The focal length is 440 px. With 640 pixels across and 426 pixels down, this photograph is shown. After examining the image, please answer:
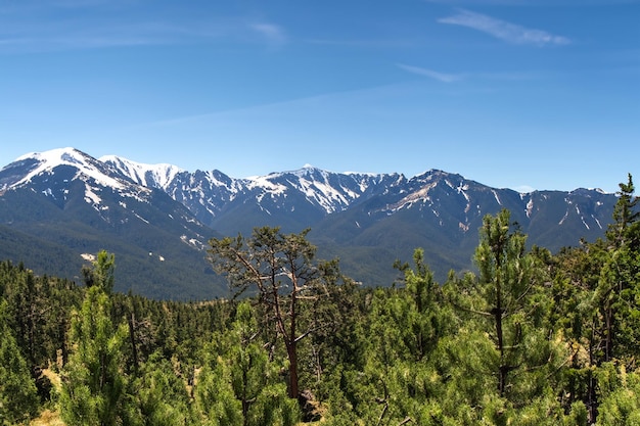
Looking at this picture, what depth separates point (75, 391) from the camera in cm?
1584

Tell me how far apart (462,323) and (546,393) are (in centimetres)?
447

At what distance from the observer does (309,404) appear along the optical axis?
3928 centimetres

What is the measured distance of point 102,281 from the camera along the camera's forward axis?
2998 centimetres

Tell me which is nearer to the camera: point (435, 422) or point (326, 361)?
point (435, 422)

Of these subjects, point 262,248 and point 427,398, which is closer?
point 427,398

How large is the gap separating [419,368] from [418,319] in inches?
124

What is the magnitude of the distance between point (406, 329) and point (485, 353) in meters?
7.75

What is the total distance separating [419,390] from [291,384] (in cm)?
1270

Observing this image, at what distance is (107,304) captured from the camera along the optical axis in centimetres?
1819

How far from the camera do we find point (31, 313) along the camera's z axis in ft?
234

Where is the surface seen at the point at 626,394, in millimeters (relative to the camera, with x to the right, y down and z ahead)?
(11065, 6576, 15820)

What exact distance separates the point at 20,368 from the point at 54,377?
29.0m

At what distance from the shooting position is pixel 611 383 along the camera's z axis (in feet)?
66.4

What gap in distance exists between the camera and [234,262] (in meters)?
29.0

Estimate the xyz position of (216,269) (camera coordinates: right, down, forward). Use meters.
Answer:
(-6.77, 3.67, 28.58)

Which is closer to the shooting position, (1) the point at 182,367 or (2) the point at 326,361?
(2) the point at 326,361

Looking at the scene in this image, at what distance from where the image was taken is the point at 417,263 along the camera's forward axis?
24922 mm

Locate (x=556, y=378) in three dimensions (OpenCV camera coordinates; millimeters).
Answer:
(9858, 6898, 18234)

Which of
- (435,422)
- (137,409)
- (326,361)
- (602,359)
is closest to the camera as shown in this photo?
(435,422)

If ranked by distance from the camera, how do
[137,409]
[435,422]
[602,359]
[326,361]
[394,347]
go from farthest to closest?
[326,361]
[602,359]
[394,347]
[137,409]
[435,422]

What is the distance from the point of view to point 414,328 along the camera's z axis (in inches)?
899

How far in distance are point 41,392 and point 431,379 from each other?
51.7 m
